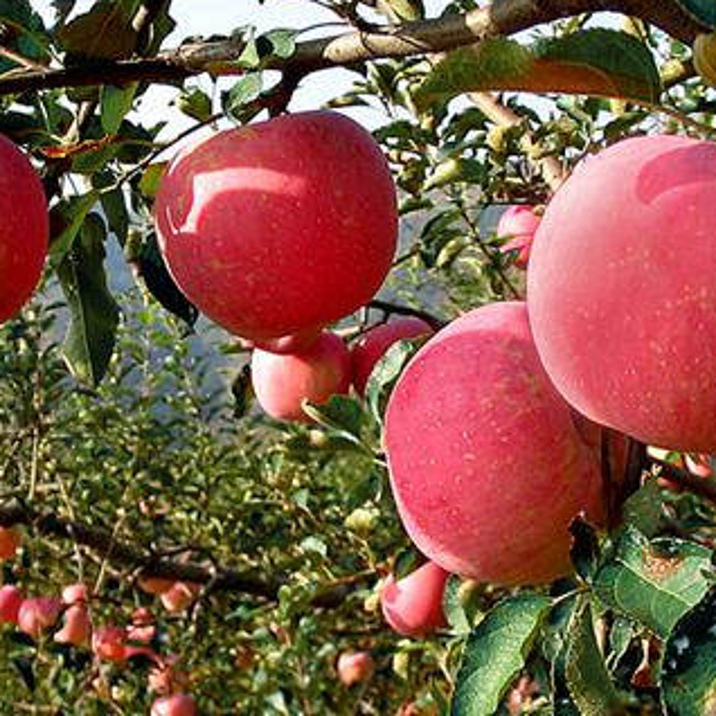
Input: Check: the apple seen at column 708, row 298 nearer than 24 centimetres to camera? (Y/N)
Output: N.
